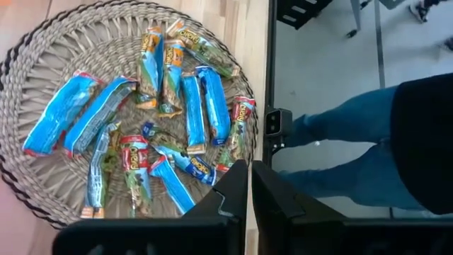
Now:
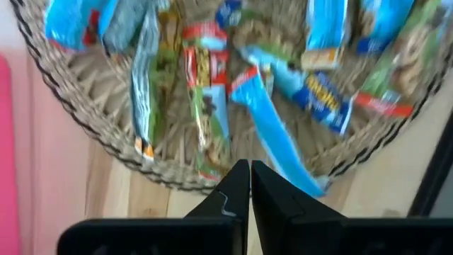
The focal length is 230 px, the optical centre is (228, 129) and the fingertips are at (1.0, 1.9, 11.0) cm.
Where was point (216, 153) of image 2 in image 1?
[144, 208]
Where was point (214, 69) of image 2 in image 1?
[141, 159]
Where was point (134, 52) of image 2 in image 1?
[86, 153]
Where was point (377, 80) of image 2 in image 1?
[224, 157]
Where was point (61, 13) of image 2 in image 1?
[41, 133]
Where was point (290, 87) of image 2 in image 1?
[183, 164]
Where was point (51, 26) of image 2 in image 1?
[32, 141]
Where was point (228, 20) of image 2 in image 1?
[148, 133]
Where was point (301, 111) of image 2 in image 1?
[191, 177]
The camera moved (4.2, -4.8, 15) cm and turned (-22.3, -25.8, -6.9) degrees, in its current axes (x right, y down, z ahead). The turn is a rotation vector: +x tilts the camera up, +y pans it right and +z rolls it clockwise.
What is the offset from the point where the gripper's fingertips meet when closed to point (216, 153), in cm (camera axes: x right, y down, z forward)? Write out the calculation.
Match in image 1: (144, 208)
Lens distortion: small
Corrected for the turn = (144, 208) rotated by (22.3, 25.8, 6.9) degrees = (251, 109)
Parallax in y = 109 − 153 = -44 px
Pixels from centre = 109 − 129 = -20 px
Depth = (focal length × move down − pixels from centre × move ahead) ÷ parallax = (230 × (-4.8) − (-20) × 15) ÷ (-44) = (-1104 − (-300)) ÷ (-44) = -804 ÷ (-44) = 18.3 cm
Right of the camera = (x − centre x) × depth ÷ focal length = (216 − 228) × 18.3 ÷ 230 = -1.0 cm
Down from the camera = (y − centre y) × depth ÷ focal length = (153 − 129) × 18.3 ÷ 230 = 1.9 cm
Offset = (right, down, depth) − fingertips = (-1.0, 1.9, 18.3) − (1.0, 1.9, 11.0) = (-2.0, 0.0, 7.3) cm
Between the fingers? no
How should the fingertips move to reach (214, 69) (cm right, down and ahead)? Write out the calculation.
Match in image 1: (141, 159)
Lens distortion: small
Corrected for the turn = (141, 159) rotated by (22.3, 25.8, 6.9) degrees = (251, 63)
Parallax in x = 251 − 214 = 37 px
Pixels from centre = 251 − 228 = 23 px
Depth = (focal length × move right − pixels from centre × move ahead) ÷ parallax = (230 × 4.2 − 23 × 15) ÷ 37 = (966 − 345) ÷ 37 = 621 ÷ 37 = 16.8 cm
Right of the camera = (x − centre x) × depth ÷ focal length = (214 − 228) × 16.8 ÷ 230 = -1.0 cm
Down from the camera = (y − centre y) × depth ÷ focal length = (69 − 129) × 16.8 ÷ 230 = -4.4 cm
Offset = (right, down, depth) − fingertips = (-1.0, -4.4, 16.8) − (1.0, 1.9, 11.0) = (-2.0, -6.3, 5.8) cm
Between the fingers? no
